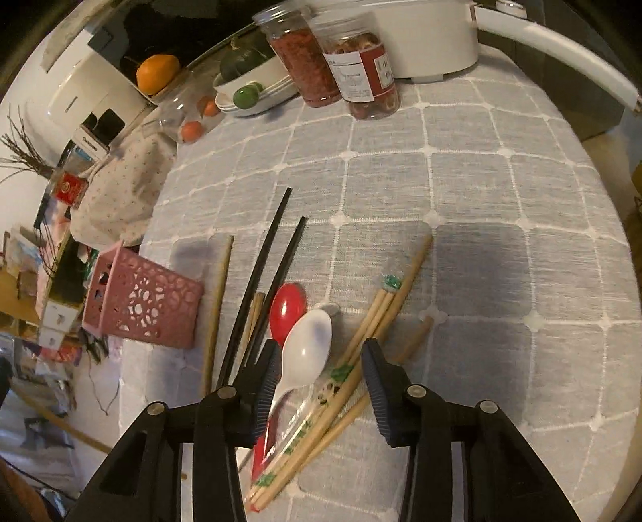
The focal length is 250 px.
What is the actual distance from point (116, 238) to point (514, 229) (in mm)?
858

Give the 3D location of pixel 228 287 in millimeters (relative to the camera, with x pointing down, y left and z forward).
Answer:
(4, 85, 212)

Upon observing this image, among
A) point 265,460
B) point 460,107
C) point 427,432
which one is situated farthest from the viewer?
point 460,107

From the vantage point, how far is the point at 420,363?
13.6 cm

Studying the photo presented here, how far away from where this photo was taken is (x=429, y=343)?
13.8 centimetres

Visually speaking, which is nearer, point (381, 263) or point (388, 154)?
point (381, 263)

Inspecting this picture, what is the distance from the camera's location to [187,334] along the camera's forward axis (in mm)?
205

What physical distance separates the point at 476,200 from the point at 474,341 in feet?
0.329

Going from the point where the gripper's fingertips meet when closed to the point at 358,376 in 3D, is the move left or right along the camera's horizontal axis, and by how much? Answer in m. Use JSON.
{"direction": "right", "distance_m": 0.021}

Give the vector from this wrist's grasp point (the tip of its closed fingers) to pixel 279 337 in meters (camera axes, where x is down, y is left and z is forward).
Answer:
(0.003, 0.032, 0.042)

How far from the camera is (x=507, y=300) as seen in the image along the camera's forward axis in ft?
0.408

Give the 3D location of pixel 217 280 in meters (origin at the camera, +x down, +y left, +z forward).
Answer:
(-0.002, 0.099, 0.220)

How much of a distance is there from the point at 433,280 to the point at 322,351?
8.4 centimetres

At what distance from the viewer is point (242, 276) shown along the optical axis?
20.9 cm

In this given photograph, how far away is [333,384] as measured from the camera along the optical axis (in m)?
0.145

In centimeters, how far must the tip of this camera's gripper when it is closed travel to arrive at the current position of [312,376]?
2.9

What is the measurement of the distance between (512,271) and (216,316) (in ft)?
0.774

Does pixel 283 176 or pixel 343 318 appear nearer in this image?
pixel 343 318

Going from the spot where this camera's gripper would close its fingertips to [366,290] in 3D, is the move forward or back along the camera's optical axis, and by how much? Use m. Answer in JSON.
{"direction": "forward", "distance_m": 0.035}

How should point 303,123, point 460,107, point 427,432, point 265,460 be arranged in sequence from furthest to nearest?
point 303,123 > point 460,107 > point 265,460 > point 427,432

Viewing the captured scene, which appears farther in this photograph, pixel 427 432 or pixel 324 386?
pixel 324 386

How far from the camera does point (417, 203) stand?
167 millimetres

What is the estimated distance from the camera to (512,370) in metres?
0.110

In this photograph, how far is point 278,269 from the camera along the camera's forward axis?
19.3 centimetres

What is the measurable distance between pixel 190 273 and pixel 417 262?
222 mm

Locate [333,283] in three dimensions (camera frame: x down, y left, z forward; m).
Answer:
(0.001, -0.007, 0.175)

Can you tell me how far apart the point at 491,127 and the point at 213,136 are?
38.8 cm
